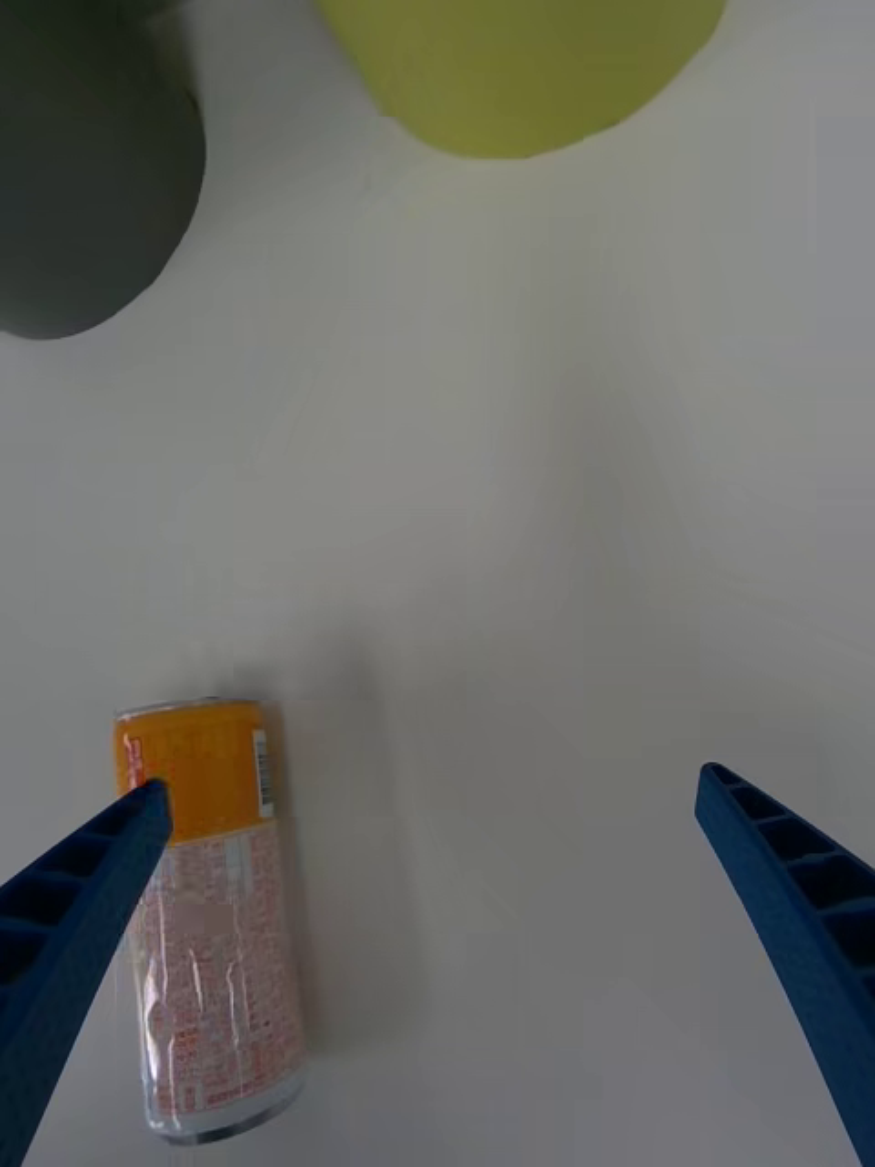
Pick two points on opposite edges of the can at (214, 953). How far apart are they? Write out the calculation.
True size ≈ 12.9 cm
Endpoints: (194, 703), (229, 1135)
Size in pixels = √((229 - 194)² + (1135 - 703)²) = 433 px
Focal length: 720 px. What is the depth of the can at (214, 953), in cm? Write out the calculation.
Distance from the camera = focal length · true size / size in pixels = 720 · 12.9 / 433 = 21.5 cm
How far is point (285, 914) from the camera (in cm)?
24.9
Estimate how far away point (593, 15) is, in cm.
22.5
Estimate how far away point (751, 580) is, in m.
0.234
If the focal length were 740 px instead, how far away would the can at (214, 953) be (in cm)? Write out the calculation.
Distance from the camera = focal length · true size / size in pixels = 740 · 12.9 / 433 = 22.0 cm
